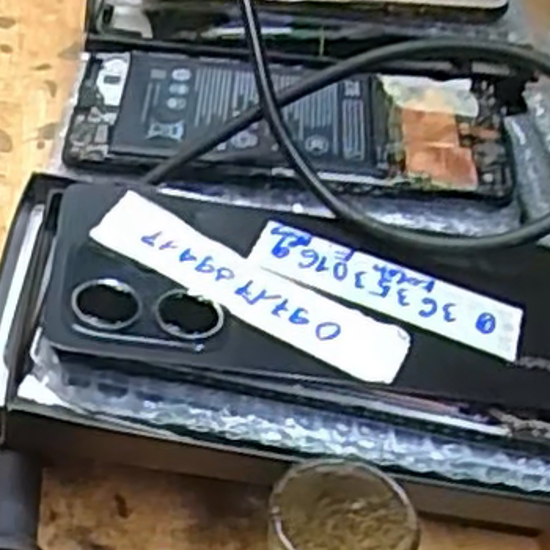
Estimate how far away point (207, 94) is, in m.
0.366
